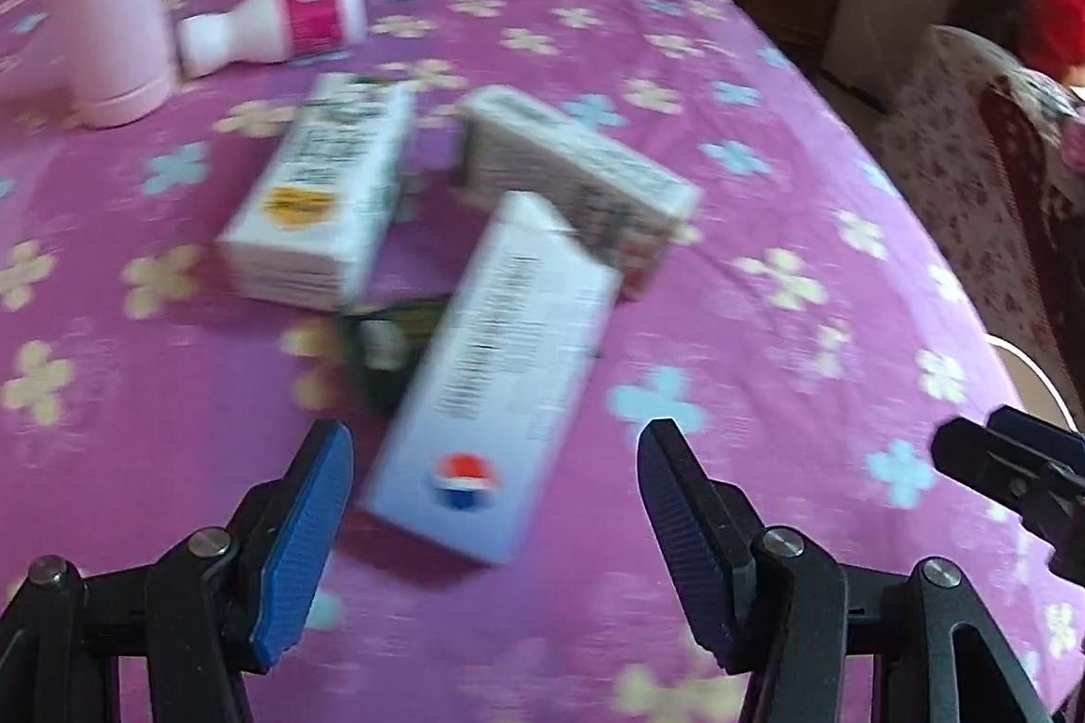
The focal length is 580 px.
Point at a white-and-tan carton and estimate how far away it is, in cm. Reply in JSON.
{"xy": [575, 182], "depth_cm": 22.5}
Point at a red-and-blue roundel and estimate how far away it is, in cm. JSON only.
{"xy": [465, 482], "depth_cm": 16.2}
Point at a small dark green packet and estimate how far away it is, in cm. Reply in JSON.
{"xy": [389, 343], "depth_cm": 20.1}
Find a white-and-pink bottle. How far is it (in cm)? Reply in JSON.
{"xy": [275, 23], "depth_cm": 29.7}
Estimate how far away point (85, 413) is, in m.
0.174
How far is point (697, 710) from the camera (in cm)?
14.1
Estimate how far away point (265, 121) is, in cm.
29.0
